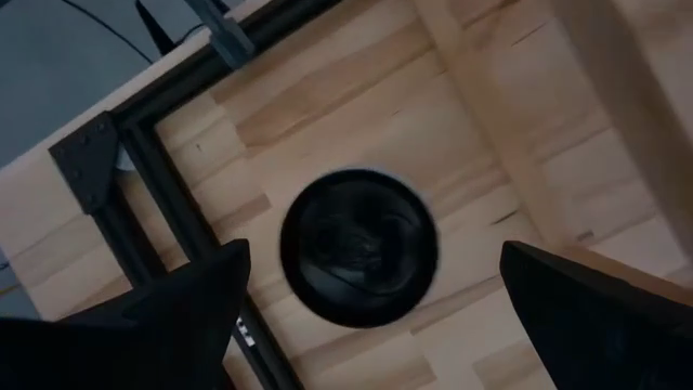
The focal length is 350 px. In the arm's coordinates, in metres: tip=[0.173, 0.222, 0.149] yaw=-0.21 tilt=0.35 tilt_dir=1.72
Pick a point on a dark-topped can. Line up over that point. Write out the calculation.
Dark-topped can: pixel (360, 248)
Where the gripper would land: (382, 253)
Offset right in the picture ≈ -0.007 m
Offset up in the picture ≈ 0.001 m
Picture right, in the arm's axes = (cos(yaw), sin(yaw)) = (cos(-0.21), sin(-0.21)) = (0.978, -0.208)
Picture up, in the arm's axes = (-sin(yaw), cos(yaw)) = (0.208, 0.978)
Move = offset right · picture right + offset up · picture up = -0.007 · (0.978, -0.208) + 0.001 · (0.208, 0.978) = (-0.007, 0.002) m
Target = tip + move = (0.173, 0.222) + (-0.007, 0.002) = (0.166, 0.224) m
Length of the move = √((-0.007)² + 0.002²) = 0.007 m
Lined up before the move (within 0.02 m)? 0.007 < 0.02, so yes
